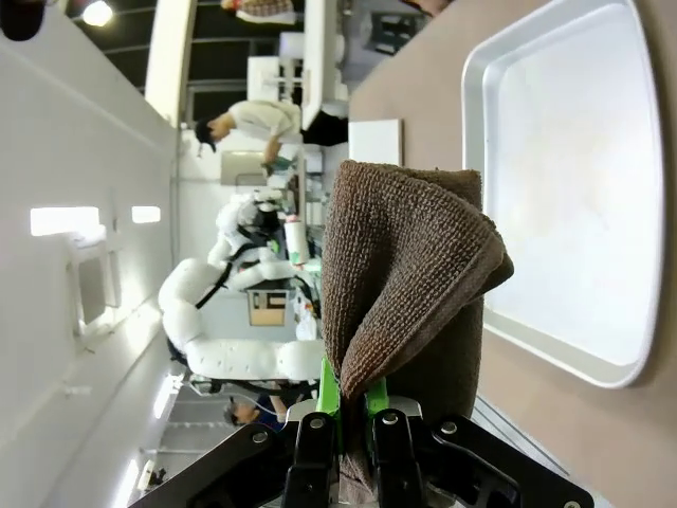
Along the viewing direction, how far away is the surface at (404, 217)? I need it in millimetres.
Its depth is about 115 mm.
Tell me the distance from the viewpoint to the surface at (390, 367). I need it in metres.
About 0.112 m.
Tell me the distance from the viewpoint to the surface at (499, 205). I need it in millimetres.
About 451 mm from the camera.
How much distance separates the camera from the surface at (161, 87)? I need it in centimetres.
Close to 495.0 cm.
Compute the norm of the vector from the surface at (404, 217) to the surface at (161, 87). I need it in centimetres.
roughly 609.3 cm
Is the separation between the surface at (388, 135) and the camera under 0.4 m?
no
